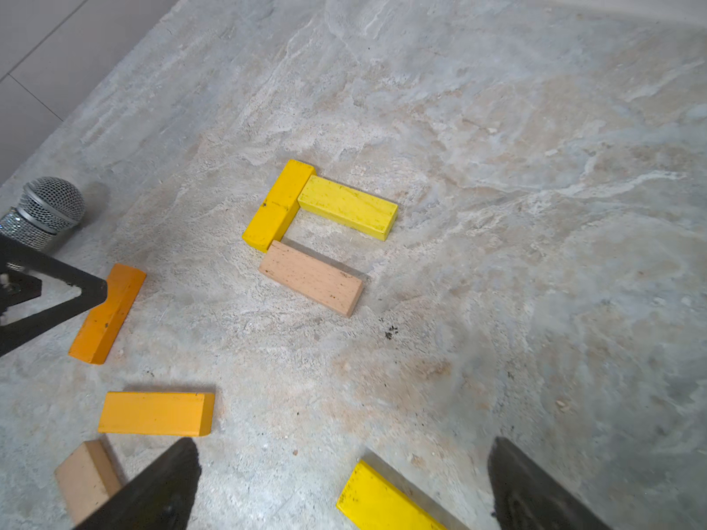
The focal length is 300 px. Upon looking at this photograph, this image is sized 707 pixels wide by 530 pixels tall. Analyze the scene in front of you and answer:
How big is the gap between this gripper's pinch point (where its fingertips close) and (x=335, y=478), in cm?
14.5

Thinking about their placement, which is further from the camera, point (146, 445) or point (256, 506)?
point (146, 445)

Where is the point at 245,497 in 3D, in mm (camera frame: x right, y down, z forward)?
(-81, 162, 209)

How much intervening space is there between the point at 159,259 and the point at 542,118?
0.400 metres

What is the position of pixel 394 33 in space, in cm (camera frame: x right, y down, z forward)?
(4.7, -25.8, 37.4)

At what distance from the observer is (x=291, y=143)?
0.333m

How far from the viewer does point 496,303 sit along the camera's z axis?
9.43 inches

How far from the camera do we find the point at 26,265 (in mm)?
173

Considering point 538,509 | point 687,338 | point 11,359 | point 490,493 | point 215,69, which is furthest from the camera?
point 215,69

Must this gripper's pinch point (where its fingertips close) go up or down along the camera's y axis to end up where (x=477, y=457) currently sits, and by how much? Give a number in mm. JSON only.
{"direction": "down", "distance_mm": 68}

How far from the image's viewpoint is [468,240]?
26.2cm

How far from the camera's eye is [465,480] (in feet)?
0.650

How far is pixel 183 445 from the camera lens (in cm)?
8.5

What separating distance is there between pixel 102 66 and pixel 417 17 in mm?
501

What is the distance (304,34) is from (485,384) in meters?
0.437

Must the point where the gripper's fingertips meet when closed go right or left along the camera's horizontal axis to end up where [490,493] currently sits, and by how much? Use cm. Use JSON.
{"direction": "right", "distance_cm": 9.4}

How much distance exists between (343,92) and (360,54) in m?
0.058

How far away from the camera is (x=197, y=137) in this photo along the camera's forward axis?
35.9cm

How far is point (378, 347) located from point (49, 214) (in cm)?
36.2

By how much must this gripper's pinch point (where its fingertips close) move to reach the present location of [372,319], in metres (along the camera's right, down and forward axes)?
(0.019, -0.012, 0.155)

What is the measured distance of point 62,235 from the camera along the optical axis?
33.2 centimetres

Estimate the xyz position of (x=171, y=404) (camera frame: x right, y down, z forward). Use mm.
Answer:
(-147, 105, 228)

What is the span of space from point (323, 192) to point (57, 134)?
41.9 cm

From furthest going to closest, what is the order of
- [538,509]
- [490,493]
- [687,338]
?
[687,338] > [490,493] > [538,509]

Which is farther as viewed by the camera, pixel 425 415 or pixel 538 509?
pixel 425 415

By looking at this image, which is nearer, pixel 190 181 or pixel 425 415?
pixel 425 415

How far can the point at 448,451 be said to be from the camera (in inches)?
8.10
